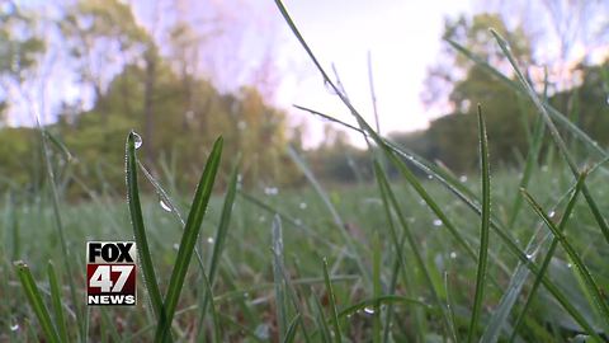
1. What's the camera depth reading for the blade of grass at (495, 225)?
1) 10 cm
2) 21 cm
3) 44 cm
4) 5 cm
2)
